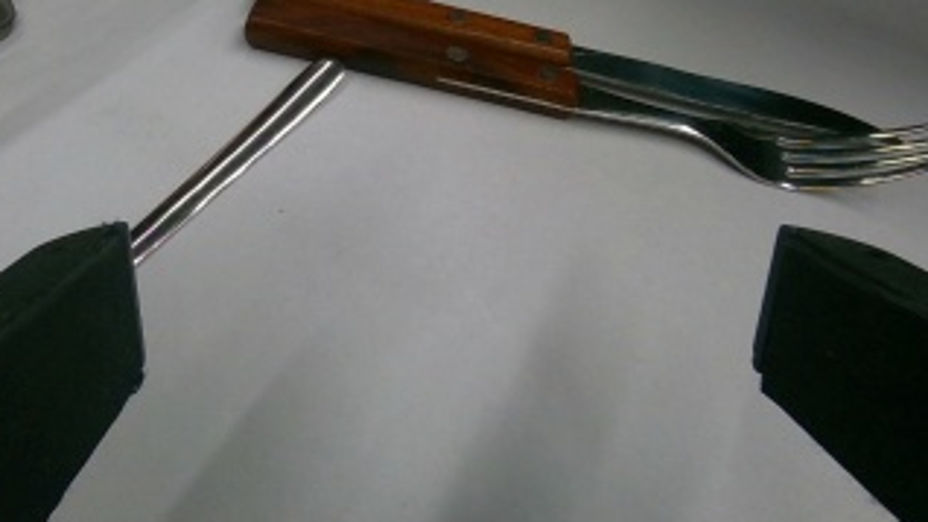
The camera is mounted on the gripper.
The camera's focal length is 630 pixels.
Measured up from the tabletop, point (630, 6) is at zero inches.
